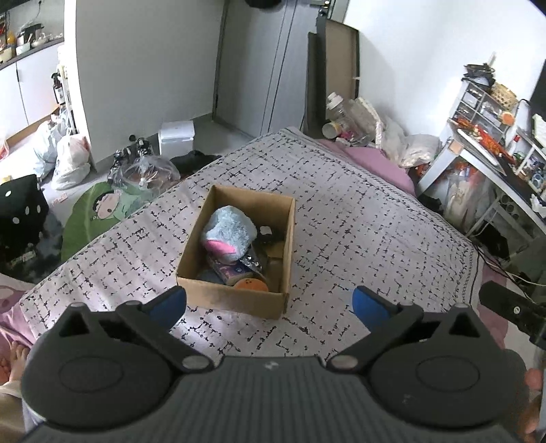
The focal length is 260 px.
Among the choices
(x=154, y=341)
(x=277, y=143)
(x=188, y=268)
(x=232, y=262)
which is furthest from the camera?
(x=277, y=143)

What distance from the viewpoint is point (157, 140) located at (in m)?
1.350

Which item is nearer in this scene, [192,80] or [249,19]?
[249,19]

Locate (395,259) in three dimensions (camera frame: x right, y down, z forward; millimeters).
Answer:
(274, 69, 504)

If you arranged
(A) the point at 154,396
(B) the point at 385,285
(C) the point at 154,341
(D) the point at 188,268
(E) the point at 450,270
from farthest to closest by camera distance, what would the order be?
(E) the point at 450,270, (B) the point at 385,285, (D) the point at 188,268, (C) the point at 154,341, (A) the point at 154,396

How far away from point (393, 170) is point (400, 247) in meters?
0.337

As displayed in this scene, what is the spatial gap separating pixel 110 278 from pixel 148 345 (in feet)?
1.332

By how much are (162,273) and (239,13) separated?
152.8 cm

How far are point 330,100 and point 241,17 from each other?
929 mm

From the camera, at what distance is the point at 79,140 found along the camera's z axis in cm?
101.6

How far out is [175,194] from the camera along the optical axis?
0.536m

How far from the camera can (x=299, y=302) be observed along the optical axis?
1.358ft

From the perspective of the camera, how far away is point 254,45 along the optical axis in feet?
3.960

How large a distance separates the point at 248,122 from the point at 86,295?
147.5cm

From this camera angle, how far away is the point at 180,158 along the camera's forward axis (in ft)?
4.179

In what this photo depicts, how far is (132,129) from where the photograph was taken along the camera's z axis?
1240 mm

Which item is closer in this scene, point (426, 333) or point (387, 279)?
point (426, 333)

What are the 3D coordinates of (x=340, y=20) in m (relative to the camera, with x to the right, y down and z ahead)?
(0.330, -0.964, 0.854)

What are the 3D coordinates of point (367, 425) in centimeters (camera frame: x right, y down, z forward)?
(2.0, 4.0, 3.7)

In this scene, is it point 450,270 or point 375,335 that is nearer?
point 375,335

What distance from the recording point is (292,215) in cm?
42.4

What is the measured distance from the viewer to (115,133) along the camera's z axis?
1159 millimetres

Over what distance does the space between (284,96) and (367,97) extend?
19.06 inches
